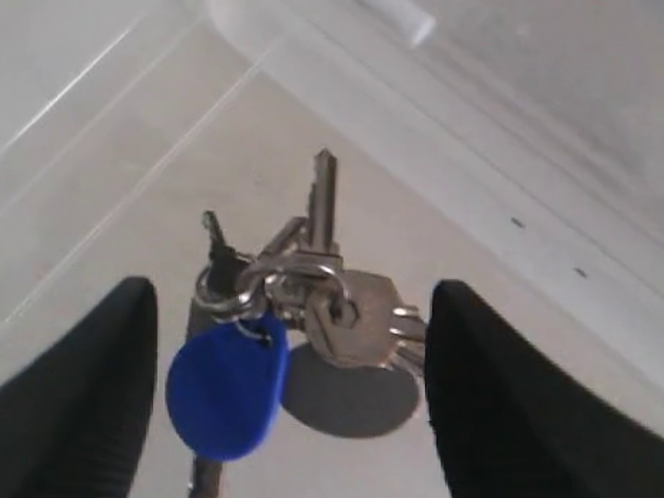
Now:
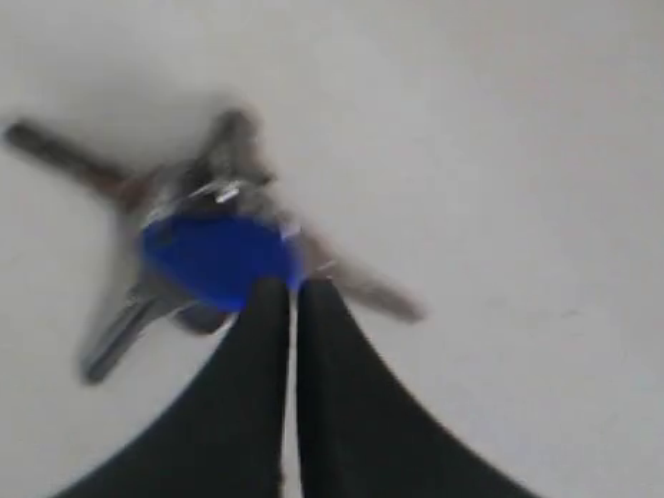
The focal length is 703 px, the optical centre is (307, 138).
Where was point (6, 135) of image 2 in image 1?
out of view
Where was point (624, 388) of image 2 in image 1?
out of view
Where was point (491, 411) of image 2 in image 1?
out of view
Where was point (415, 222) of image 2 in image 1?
out of view
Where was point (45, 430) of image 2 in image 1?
out of view
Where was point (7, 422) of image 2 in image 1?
out of view
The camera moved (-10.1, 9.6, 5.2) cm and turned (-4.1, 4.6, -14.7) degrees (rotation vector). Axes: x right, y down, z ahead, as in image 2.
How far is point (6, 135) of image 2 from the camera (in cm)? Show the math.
In image 1: out of view, so can't triangulate
Estimated depth ~ 18.8 cm
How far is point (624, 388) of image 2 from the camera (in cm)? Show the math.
In image 1: out of view, so can't triangulate
Estimated depth ~ 20.1 cm
